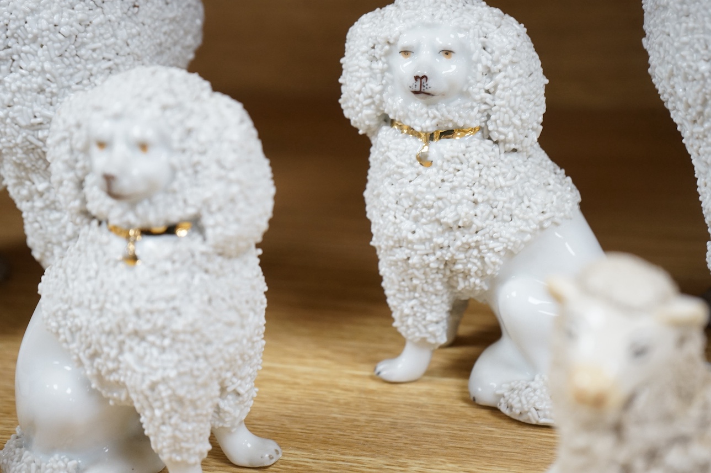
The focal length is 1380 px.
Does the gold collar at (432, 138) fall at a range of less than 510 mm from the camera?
Yes.
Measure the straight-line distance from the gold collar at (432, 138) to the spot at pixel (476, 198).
17 mm.
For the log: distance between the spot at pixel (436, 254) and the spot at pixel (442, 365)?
45 mm.
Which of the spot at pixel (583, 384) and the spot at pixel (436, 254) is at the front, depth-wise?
The spot at pixel (583, 384).
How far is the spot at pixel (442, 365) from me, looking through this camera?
346 mm.
